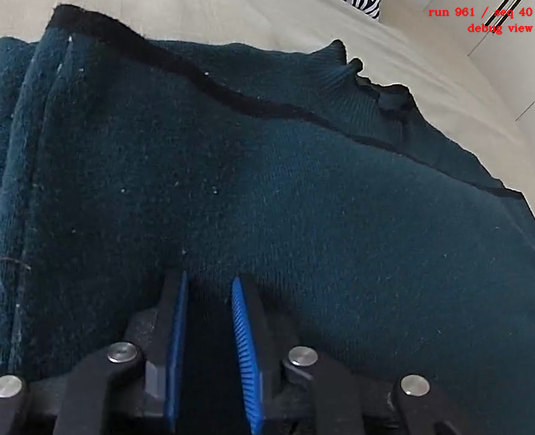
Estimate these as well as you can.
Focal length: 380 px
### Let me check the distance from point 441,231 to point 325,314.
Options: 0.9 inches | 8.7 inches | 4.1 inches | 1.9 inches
4.1 inches

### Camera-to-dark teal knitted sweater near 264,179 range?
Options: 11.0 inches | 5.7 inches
5.7 inches

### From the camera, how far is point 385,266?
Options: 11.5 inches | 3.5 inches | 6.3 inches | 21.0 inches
6.3 inches

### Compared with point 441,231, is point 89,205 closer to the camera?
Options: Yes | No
Yes

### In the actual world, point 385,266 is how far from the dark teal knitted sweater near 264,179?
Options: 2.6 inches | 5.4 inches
2.6 inches

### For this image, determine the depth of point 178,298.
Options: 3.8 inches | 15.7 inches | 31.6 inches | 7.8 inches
3.8 inches

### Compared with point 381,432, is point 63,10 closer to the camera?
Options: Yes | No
No

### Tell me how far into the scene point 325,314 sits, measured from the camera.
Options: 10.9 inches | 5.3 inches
5.3 inches

